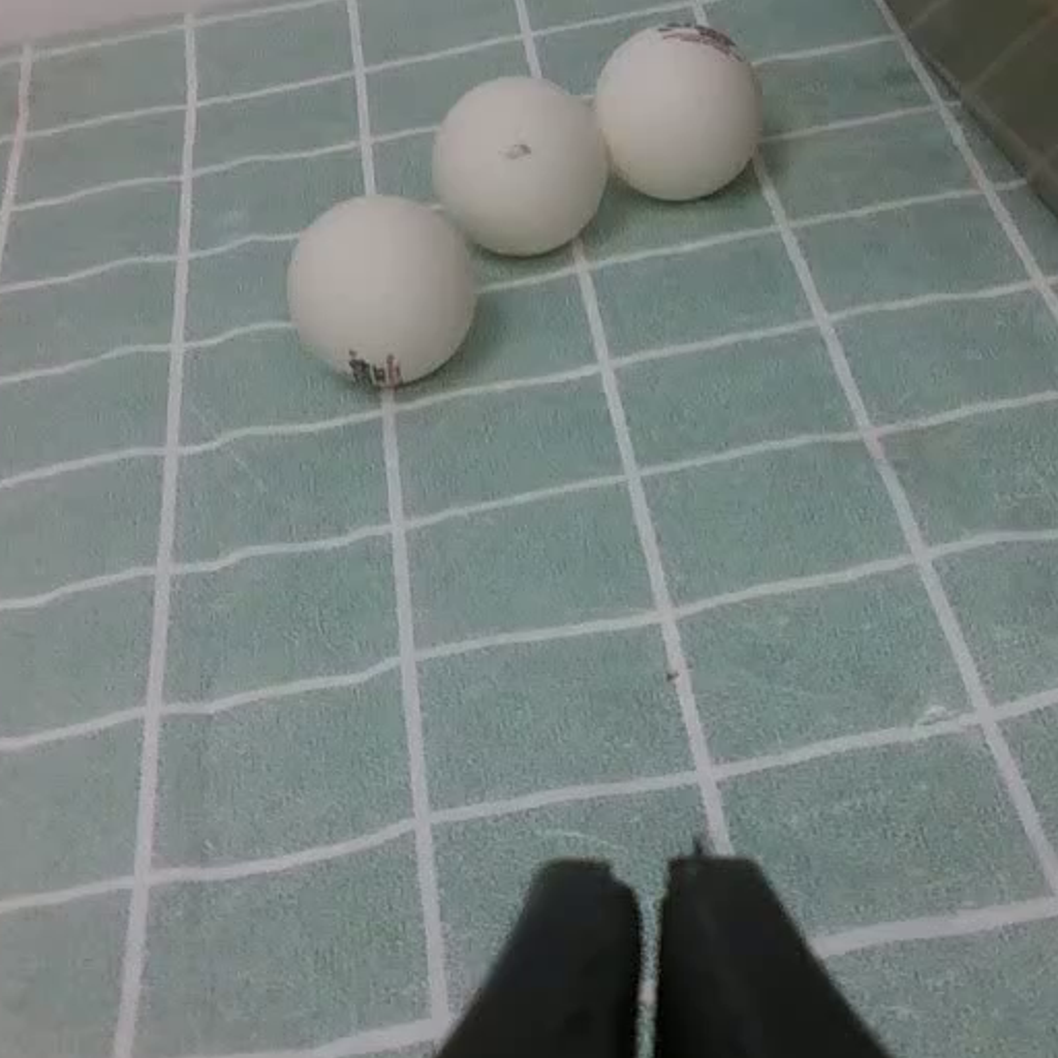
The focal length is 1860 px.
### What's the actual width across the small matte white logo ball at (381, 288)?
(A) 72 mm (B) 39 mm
B

